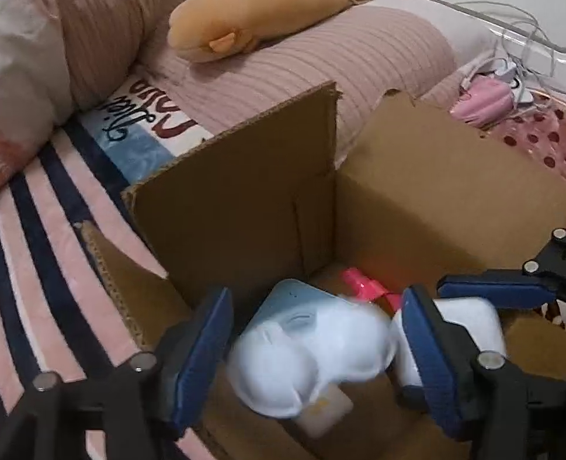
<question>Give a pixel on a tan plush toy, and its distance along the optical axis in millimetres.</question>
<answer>x=255, y=2, 394 mm</answer>
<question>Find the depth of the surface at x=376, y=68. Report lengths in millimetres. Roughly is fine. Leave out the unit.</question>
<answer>353</answer>
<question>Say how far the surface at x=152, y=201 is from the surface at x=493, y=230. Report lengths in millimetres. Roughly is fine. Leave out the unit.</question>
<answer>175</answer>
